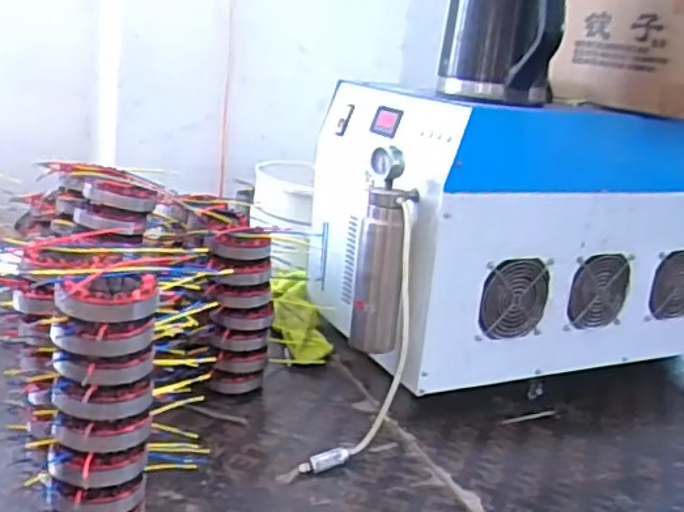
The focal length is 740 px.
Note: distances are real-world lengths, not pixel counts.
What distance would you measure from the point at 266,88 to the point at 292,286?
571 millimetres

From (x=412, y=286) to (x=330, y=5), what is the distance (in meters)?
0.890

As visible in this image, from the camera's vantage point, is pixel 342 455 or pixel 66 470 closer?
pixel 66 470

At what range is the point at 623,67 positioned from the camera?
1.025m

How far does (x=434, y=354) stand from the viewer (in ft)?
3.162

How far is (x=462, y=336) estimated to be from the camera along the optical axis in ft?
3.199

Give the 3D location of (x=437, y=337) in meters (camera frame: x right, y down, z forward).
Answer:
(0.123, 0.105, 0.958)

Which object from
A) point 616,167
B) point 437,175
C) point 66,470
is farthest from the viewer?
point 616,167

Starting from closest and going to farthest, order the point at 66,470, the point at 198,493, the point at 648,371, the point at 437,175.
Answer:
1. the point at 66,470
2. the point at 198,493
3. the point at 437,175
4. the point at 648,371

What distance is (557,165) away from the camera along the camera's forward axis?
1.024 m

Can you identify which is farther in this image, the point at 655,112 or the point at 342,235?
the point at 342,235

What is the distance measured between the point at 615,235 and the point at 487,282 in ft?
0.751

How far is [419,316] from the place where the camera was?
950 mm

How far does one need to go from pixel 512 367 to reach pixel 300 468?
34.2 cm

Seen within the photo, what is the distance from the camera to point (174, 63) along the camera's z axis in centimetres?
159.6

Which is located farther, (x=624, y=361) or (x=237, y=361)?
(x=624, y=361)

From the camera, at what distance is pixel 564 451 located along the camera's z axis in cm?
99.8

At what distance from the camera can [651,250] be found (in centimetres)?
109.6

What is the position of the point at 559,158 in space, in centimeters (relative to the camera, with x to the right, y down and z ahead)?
(30.2, -13.5, 102.9)

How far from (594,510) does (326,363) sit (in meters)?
0.432

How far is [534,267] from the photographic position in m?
0.998

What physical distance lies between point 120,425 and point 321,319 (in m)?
0.553

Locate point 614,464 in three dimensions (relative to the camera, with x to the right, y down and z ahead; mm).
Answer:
(356, 273, 969)
